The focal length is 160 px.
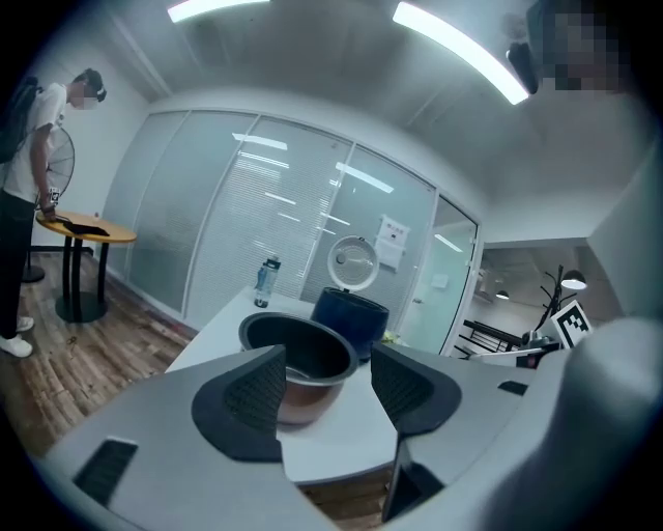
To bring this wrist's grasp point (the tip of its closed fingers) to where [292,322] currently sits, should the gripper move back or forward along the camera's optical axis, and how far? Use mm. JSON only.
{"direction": "forward", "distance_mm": 266}

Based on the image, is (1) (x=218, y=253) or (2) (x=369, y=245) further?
(1) (x=218, y=253)

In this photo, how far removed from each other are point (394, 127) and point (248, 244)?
213.6 centimetres

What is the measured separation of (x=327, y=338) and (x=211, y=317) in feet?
4.893

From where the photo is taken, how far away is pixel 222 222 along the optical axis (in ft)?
4.135

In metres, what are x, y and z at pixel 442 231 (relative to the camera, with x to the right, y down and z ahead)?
(1.444, -0.461, 1.725)

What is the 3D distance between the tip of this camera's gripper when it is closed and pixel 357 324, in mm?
384

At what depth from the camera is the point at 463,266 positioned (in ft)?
5.947

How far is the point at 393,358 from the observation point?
0.234ft

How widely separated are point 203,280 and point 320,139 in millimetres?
1824

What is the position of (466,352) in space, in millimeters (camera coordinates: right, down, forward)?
(2029, 1251, 1716)

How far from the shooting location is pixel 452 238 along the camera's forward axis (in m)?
1.753

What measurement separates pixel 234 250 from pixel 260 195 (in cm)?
55.6

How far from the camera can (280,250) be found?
1354mm

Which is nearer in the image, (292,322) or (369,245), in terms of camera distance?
(292,322)

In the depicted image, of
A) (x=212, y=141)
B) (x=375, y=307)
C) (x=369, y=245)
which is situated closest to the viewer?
(x=375, y=307)

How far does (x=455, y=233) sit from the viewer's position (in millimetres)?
1757

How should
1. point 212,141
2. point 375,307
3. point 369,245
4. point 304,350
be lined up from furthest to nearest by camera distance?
1. point 212,141
2. point 369,245
3. point 375,307
4. point 304,350

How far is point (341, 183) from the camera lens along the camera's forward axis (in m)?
1.401

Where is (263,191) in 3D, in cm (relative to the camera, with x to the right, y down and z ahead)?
(-61.0, -70.7, 130.1)

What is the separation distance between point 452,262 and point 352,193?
5.240 ft

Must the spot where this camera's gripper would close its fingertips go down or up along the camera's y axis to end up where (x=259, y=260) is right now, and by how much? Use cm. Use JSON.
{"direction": "up", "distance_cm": 11.6}

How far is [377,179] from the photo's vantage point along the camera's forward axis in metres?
1.455

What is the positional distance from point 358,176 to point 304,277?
112.7cm

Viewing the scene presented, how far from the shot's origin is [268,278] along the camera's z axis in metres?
0.720

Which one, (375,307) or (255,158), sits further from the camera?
(255,158)

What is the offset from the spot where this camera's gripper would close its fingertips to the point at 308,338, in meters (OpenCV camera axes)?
(-0.063, 0.127, 0.267)
